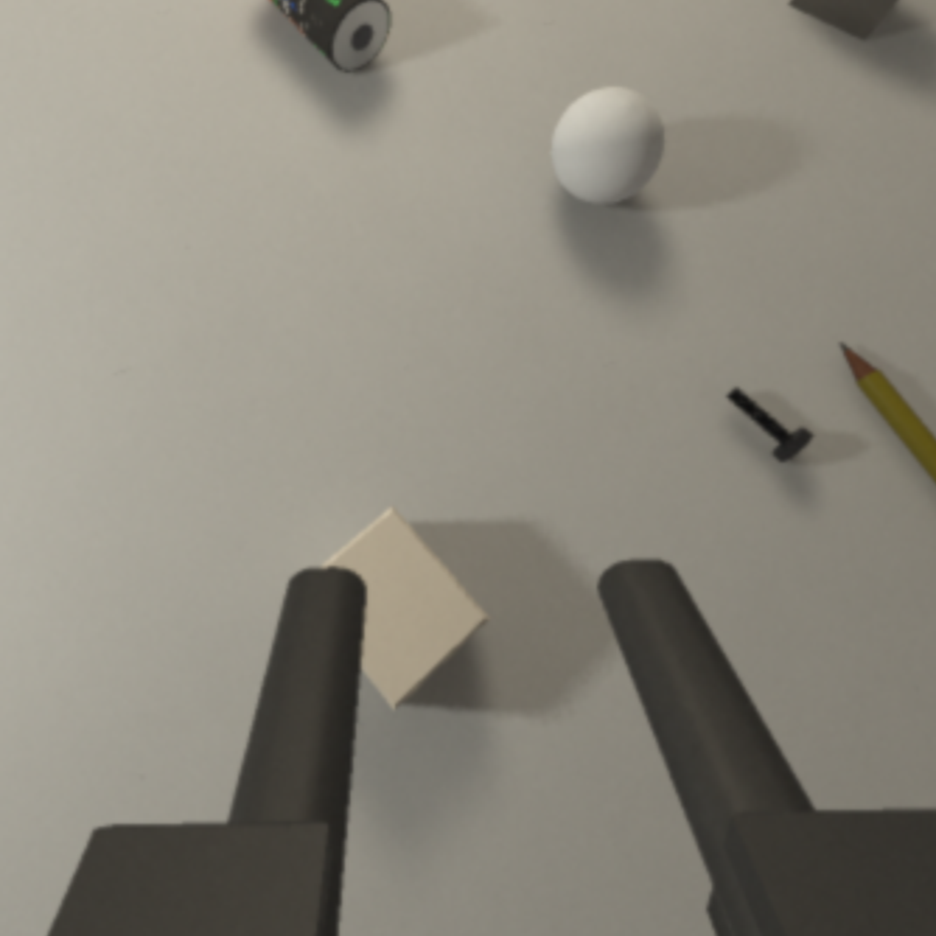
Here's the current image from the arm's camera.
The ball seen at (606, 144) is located 190 mm from the end effector's fingertips.
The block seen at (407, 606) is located 80 mm from the end effector's fingertips.
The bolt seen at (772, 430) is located 172 mm from the end effector's fingertips.
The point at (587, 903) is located 139 mm from the end effector's fingertips.
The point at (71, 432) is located 172 mm from the end effector's fingertips.
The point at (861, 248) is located 263 mm from the end effector's fingertips.
